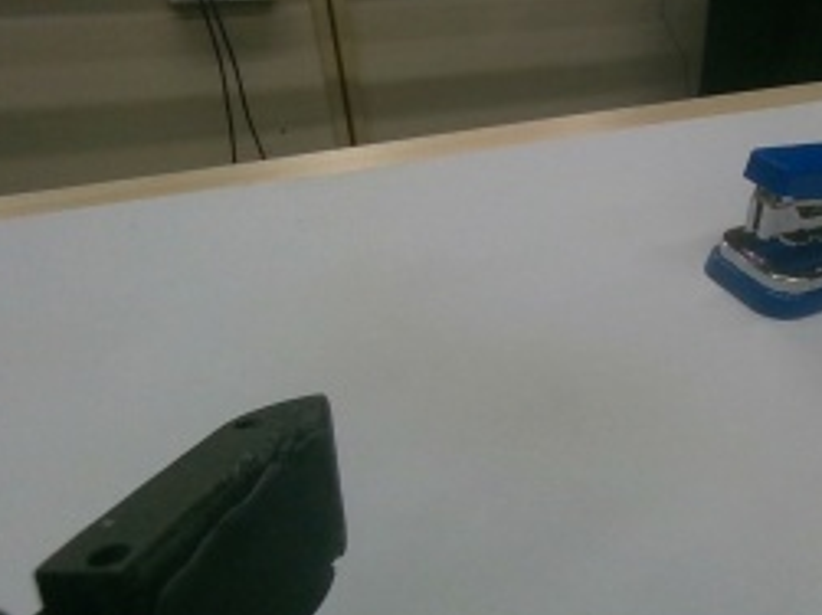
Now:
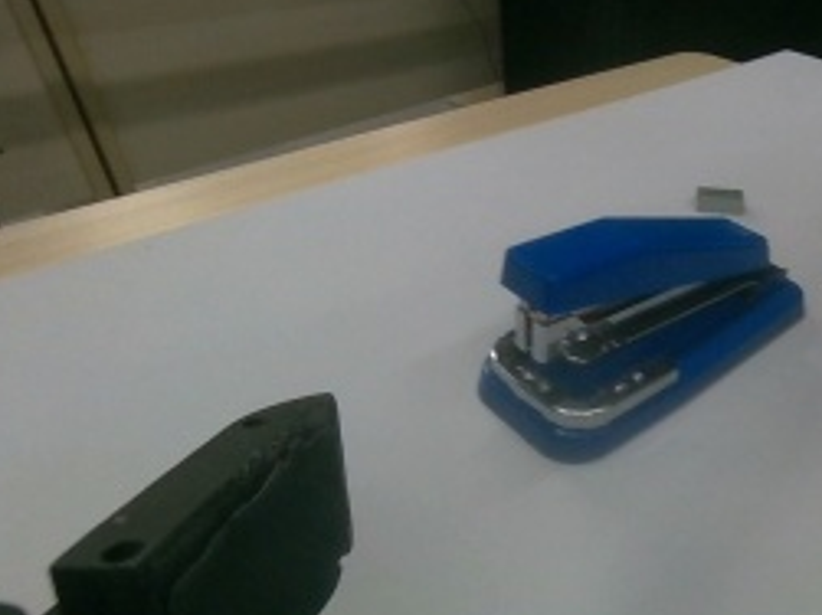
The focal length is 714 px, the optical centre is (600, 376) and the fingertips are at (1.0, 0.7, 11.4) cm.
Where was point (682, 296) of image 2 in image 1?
out of view
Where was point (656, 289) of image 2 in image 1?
out of view
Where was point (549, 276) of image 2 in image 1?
[783, 167]
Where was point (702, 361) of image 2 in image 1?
out of view
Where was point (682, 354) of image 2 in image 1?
out of view
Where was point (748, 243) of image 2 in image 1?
out of view
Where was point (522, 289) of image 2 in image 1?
[759, 178]
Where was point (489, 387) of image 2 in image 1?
[714, 264]
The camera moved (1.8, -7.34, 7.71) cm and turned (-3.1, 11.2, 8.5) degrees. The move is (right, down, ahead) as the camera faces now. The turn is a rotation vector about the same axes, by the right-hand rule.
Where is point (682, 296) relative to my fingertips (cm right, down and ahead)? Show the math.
Match in image 1: out of view, so can't triangulate
Depth ≈ 25.6 cm
Right of the camera = (x − centre x) × depth / focal length = (682 − 600) × 25.6 / 714 = 2.9 cm
Down from the camera = (y − centre y) × depth / focal length = (296 − 376) × 25.6 / 714 = -2.9 cm
Offset = (right, down, depth) − fingertips = (2.9, -2.9, 25.6) − (1.0, 0.7, 11.4) = (1.9, -3.6, 14.2) cm
Between the fingers? no
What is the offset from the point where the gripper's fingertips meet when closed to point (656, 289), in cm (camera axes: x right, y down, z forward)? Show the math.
Match in image 1: out of view, so can't triangulate
Depth ≈ 23.3 cm
Right of the camera = (x − centre x) × depth / focal length = (656 − 600) × 23.3 / 714 = 1.8 cm
Down from the camera = (y − centre y) × depth / focal length = (289 − 376) × 23.3 / 714 = -2.8 cm
Offset = (right, down, depth) − fingertips = (1.8, -2.8, 23.3) − (1.0, 0.7, 11.4) = (0.8, -3.5, 11.9) cm
Between the fingers? no
